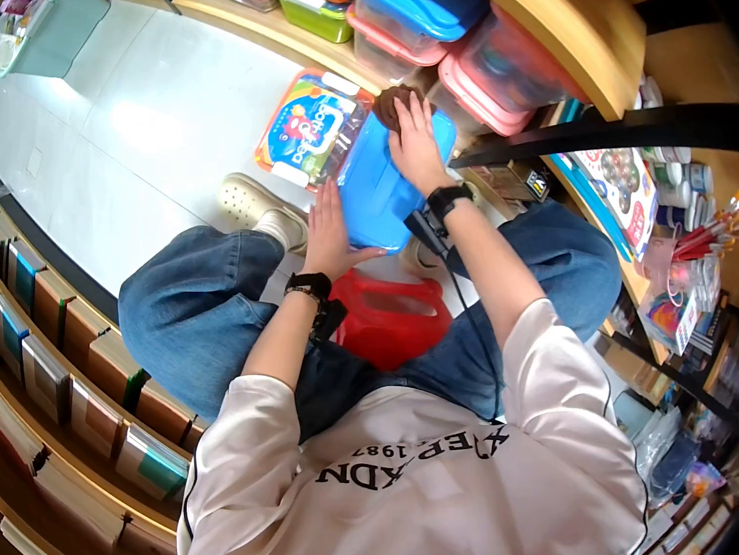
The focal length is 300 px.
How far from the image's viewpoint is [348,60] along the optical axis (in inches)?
20.55

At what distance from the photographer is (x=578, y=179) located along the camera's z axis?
0.38 metres

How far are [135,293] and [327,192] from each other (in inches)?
11.82

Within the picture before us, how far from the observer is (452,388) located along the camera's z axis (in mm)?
419

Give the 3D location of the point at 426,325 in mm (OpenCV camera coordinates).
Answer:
(109, 90, 569)

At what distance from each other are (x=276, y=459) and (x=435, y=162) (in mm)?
390

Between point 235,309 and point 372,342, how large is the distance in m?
0.26

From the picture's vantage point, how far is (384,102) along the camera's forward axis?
0.41m

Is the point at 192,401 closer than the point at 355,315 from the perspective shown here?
Yes

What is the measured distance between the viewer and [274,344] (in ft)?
1.05

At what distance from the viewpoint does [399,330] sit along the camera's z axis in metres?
0.53

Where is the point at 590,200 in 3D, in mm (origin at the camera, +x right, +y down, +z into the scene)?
(374, -126, 394)

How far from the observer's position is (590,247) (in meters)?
0.32

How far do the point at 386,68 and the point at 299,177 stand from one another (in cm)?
30.1

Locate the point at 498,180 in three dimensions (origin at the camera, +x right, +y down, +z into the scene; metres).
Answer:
(0.273, -0.199, 0.569)

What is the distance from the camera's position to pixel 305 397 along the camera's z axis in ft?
1.21

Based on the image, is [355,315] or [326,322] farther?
[355,315]

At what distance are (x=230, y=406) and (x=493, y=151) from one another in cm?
61.0

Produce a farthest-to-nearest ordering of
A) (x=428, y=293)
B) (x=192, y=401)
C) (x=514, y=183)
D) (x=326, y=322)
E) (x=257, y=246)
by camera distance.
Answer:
(x=428, y=293)
(x=514, y=183)
(x=257, y=246)
(x=326, y=322)
(x=192, y=401)

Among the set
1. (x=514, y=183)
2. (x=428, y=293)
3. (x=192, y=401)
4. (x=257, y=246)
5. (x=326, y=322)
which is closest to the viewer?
(x=192, y=401)

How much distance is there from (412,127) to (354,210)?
0.503ft

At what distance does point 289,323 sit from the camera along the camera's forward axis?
340 millimetres

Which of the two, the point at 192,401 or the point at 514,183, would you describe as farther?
the point at 514,183
